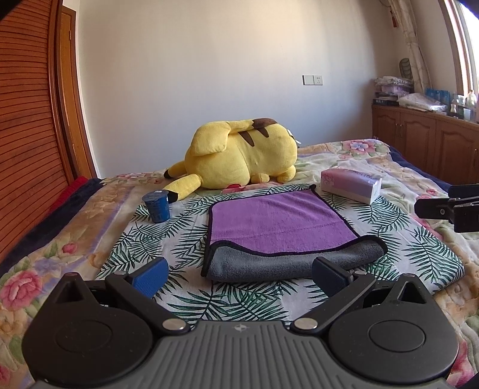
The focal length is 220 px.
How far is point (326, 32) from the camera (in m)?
1.31
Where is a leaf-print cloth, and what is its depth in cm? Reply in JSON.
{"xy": [185, 239], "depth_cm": 44.4}
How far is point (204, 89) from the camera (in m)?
1.49
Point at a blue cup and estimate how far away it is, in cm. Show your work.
Position in the image: (157, 205)
Endpoints: (154, 190), (158, 223)
Apparent size = √((158 - 154)² + (223 - 190)²) = 33 px
True size ≈ 8.0 cm
Distance from the camera = focal length × true size / apparent size = 220 × 8.0 / 33 = 53.3 cm
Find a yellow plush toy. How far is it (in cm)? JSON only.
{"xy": [239, 155], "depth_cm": 70.3}
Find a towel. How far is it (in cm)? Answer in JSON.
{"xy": [278, 221], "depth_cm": 46.1}
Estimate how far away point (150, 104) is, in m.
1.49
